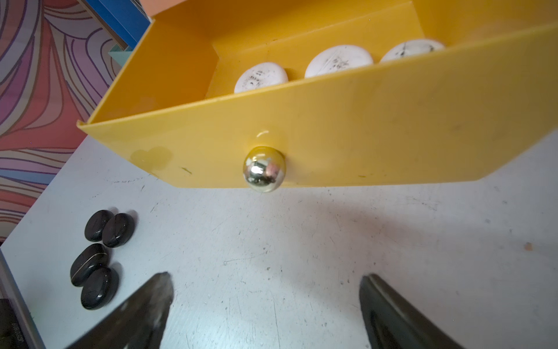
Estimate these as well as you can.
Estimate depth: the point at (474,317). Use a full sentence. The z-distance from the camera to the point at (474,317) is 15.0 cm.
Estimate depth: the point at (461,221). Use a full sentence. The z-distance from the camera to the point at (461,221) is 17.7 cm.
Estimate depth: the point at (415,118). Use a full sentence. The z-distance from the camera to the point at (415,118) is 7.4 cm.
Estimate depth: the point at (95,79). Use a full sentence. The z-distance from the camera to the point at (95,79) is 54.8 cm.
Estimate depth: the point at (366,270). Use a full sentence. The z-distance from the camera to the point at (366,270) is 18.6 cm.
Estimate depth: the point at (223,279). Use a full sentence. The z-distance from the camera to the point at (223,279) is 22.8 cm.
